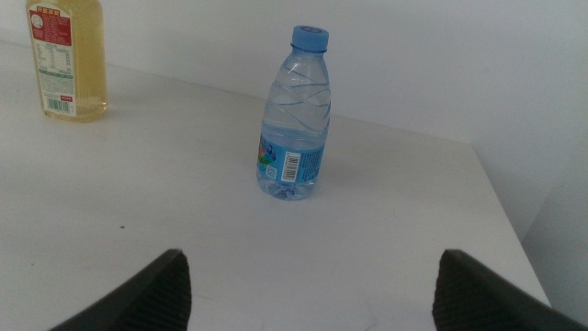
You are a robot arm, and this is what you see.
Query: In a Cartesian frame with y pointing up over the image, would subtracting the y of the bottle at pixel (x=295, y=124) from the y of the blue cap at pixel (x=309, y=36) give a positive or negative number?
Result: positive
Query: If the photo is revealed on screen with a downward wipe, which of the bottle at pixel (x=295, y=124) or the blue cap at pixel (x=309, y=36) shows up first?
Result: the blue cap
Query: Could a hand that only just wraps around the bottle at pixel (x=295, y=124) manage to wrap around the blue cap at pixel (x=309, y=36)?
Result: yes
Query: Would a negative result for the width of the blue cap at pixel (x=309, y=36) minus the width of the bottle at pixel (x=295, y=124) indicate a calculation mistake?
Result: no
